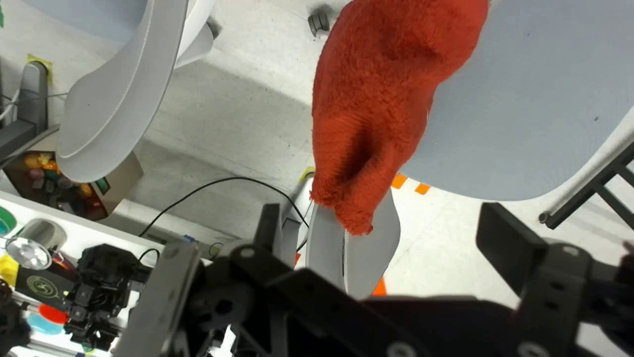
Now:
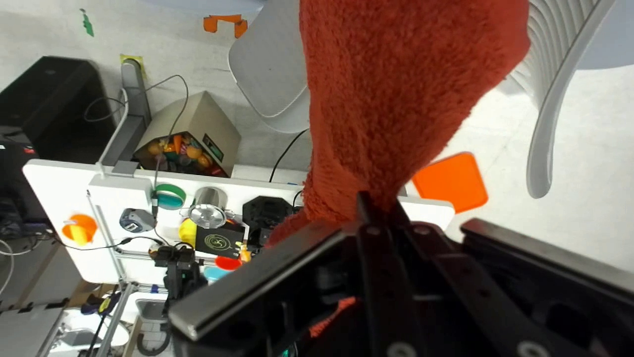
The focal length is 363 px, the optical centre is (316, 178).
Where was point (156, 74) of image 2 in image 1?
[63, 85]
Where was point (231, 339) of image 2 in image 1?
on the gripper
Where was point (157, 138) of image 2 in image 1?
[36, 150]
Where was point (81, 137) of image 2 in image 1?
out of view
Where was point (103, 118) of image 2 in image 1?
out of view
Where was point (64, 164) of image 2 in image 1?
out of view
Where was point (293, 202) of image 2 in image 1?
[140, 260]
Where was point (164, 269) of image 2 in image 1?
out of view
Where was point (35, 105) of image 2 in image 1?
out of view
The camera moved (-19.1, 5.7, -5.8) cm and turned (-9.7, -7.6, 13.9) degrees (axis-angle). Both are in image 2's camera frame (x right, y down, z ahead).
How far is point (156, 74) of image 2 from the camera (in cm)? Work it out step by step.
Match in image 1: (63, 85)
Lens distortion: small
Without the rotation = (63, 85) rotated by (9.7, 7.6, -13.9) degrees = (99, 84)
Shift in x = 99 - 156 = -57 px
Pixels from centre = 99 - 316 = -217 px
Depth = (focal length · move right - pixels from centre · move ahead) / shift = (363 · (-19.1) - (-217) · (-5.8)) / (-57) = (-6933.3 - 1258.6) / (-57) = -8191.9 / (-57) = 143.7 cm
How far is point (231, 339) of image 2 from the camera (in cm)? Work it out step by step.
Match in image 1: it moves with the camera, so can't triangulate
Depth ≈ 8.5 cm
